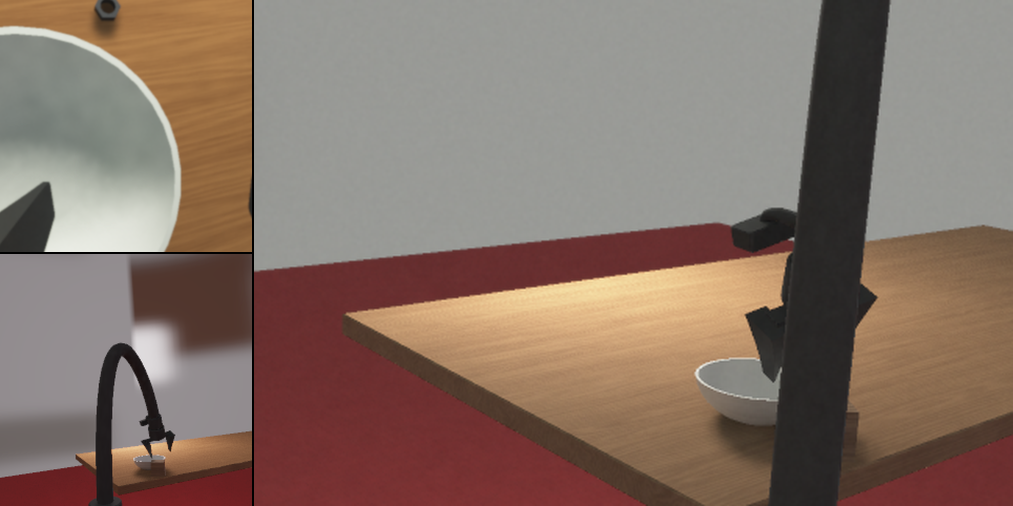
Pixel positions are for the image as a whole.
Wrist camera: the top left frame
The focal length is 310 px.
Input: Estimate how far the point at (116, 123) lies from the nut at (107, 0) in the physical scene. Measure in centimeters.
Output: Roughly 7.2 centimeters
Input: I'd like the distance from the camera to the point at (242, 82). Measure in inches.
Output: Roughly 7.9 inches
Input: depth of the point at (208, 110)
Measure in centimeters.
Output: Roughly 19.6 centimeters
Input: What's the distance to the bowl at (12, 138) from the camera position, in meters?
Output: Roughly 0.173 meters
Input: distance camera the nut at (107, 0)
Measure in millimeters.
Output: Roughly 181 millimeters
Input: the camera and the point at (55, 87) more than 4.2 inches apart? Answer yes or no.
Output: Yes
